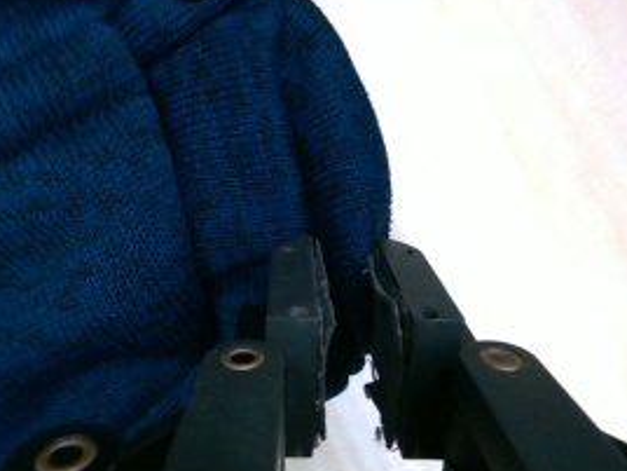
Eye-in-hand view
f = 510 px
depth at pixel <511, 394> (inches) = 2.5
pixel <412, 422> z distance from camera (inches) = 3.1
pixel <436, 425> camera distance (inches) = 3.1
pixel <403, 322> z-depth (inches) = 3.1
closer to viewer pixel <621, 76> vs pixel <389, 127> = pixel <389, 127>
